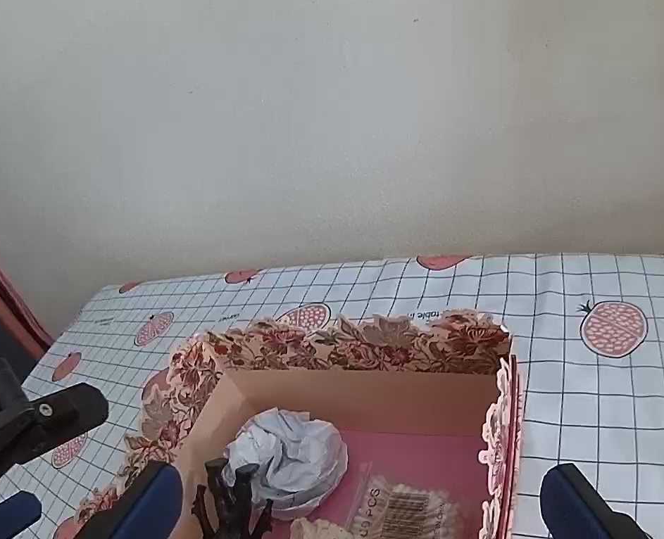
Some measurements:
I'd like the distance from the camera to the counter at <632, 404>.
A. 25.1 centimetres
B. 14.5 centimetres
A.

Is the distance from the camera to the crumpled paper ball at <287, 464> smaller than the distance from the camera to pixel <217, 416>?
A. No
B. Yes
B.

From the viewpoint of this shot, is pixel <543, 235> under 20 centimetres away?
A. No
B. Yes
A.

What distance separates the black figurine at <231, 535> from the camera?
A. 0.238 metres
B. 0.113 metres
A.

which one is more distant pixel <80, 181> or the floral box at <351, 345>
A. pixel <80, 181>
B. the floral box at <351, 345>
A.

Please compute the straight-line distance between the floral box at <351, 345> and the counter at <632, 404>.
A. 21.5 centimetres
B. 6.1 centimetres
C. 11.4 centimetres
A.

